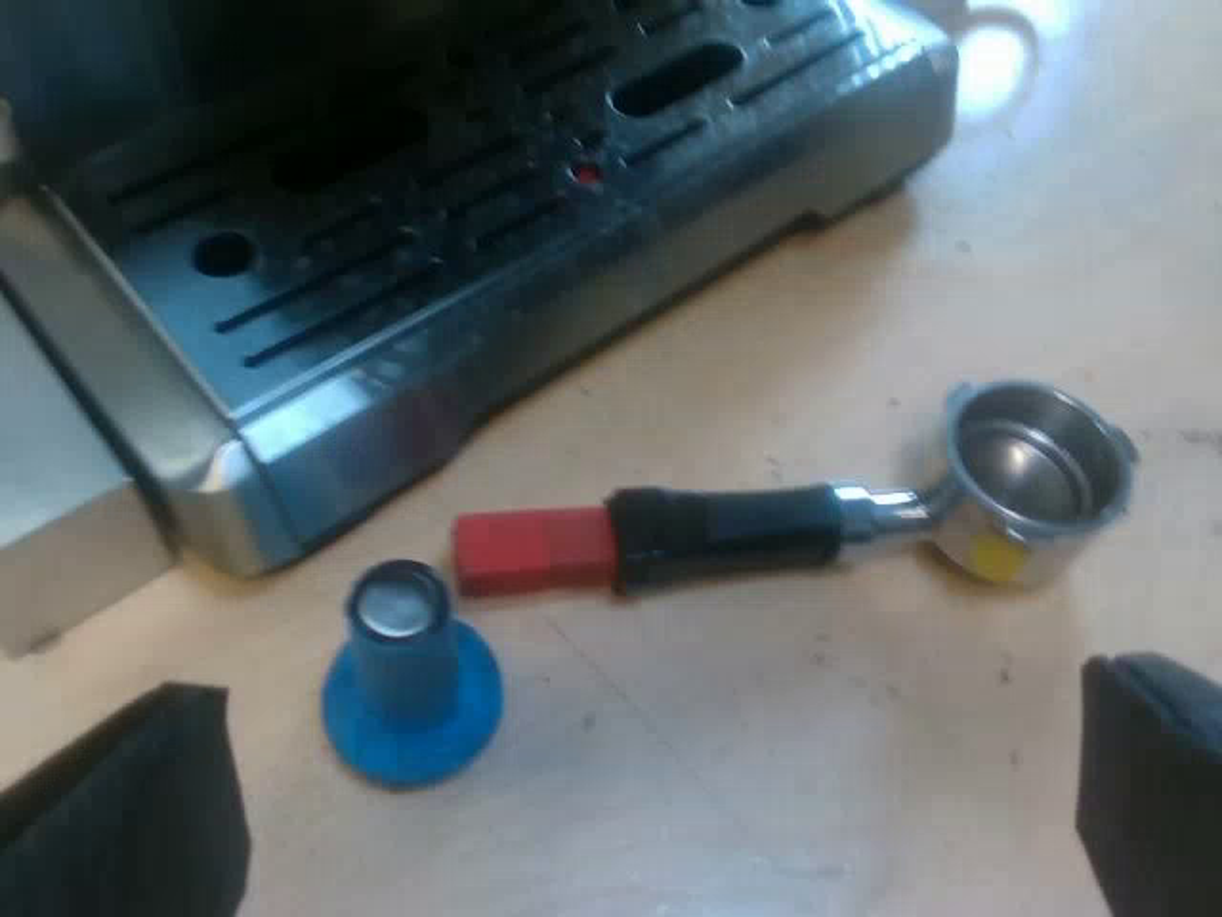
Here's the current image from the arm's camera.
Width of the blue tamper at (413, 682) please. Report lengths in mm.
49 mm
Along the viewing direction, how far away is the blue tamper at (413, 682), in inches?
11.4 in
